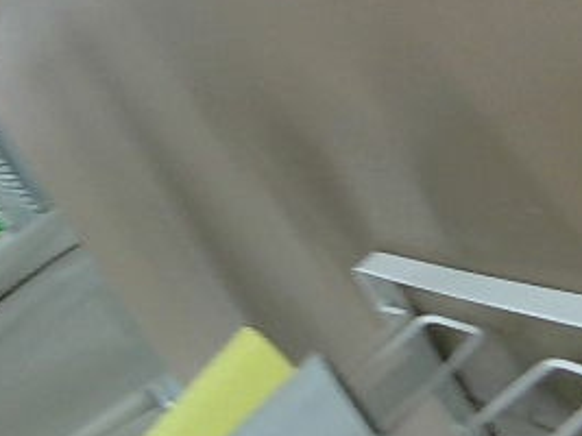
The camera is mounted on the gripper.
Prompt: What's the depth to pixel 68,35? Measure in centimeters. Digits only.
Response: 76.9

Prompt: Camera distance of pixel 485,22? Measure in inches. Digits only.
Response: 11.8

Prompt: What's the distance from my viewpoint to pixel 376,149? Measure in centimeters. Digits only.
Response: 42.6

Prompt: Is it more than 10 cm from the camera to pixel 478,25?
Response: Yes

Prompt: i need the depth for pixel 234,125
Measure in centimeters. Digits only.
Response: 56.7

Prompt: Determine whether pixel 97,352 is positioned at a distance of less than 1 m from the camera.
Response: No

